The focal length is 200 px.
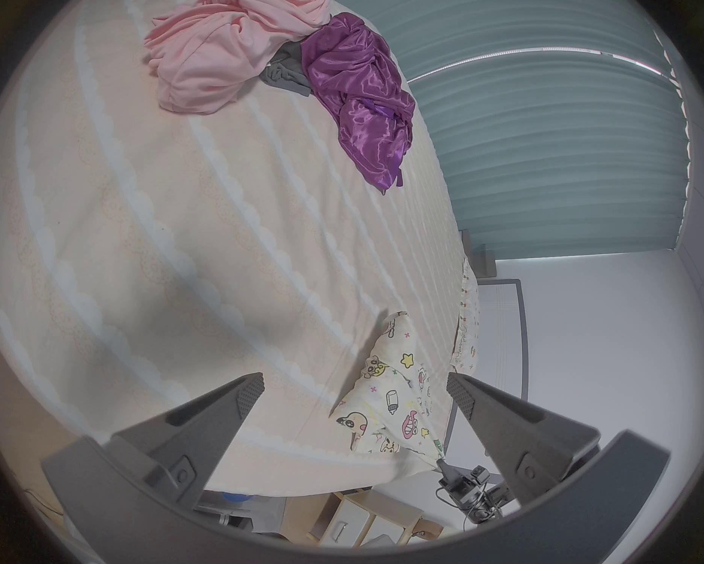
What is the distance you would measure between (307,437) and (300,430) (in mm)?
19

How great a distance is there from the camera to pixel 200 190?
130 millimetres

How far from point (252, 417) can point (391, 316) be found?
0.816ft

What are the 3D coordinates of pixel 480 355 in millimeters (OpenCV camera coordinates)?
(872, 503, 1133)

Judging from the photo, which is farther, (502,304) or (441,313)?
(502,304)

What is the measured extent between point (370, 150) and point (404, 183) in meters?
0.21

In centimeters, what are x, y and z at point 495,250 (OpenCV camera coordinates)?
(137.5, -29.8, 159.7)

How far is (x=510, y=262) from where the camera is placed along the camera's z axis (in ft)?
4.95

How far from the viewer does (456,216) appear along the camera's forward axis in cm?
153.0

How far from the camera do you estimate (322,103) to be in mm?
244

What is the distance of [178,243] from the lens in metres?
0.12

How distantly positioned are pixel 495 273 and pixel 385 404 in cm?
176.7

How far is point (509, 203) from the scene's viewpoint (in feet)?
3.97

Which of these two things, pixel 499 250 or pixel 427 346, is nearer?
pixel 427 346

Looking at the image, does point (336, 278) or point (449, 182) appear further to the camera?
point (449, 182)

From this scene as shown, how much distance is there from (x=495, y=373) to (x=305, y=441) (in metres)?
1.34

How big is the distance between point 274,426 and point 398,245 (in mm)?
389

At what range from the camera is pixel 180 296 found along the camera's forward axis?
11.9 centimetres

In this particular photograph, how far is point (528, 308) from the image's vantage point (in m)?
1.16

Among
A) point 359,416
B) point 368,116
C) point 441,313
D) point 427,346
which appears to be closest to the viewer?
point 359,416

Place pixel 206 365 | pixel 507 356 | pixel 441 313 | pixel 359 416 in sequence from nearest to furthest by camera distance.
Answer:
pixel 206 365, pixel 359 416, pixel 441 313, pixel 507 356

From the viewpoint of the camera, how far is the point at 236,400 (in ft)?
0.21

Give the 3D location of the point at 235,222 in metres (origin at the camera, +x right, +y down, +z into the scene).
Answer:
(-0.105, -0.054, 0.157)
